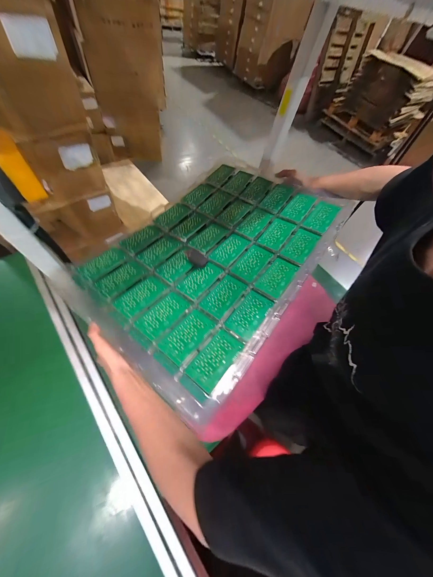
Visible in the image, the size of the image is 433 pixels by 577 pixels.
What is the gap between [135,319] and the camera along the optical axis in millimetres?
393

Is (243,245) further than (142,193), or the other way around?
(142,193)

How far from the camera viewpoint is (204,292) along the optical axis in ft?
1.431

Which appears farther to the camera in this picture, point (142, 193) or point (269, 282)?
point (142, 193)

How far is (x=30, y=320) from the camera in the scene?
0.554 metres

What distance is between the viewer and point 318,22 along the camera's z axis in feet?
1.325

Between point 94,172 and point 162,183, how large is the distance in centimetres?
122.3

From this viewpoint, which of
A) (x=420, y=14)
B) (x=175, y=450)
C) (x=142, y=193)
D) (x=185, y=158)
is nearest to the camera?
(x=175, y=450)

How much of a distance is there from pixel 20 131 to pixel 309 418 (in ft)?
3.757

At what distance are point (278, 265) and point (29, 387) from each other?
72.2 cm

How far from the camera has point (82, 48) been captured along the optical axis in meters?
1.509

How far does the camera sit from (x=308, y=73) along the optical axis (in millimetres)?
489

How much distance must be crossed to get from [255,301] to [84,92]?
7.585ft

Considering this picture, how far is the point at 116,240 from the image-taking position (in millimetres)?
1173

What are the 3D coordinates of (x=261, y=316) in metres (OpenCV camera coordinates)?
(0.094, 0.059, 0.409)

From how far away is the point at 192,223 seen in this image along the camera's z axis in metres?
0.551

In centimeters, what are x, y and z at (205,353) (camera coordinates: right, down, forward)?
(-2.0, 12.3, 36.9)

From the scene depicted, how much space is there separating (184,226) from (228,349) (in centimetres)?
35.8

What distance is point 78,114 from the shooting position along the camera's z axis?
28.83 inches

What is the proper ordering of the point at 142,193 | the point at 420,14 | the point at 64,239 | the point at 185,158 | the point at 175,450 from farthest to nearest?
the point at 185,158, the point at 142,193, the point at 64,239, the point at 420,14, the point at 175,450

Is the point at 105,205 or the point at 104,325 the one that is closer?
the point at 104,325

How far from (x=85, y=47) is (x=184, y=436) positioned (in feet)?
8.555

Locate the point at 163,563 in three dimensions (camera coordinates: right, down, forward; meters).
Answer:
(-0.103, 0.536, 0.378)
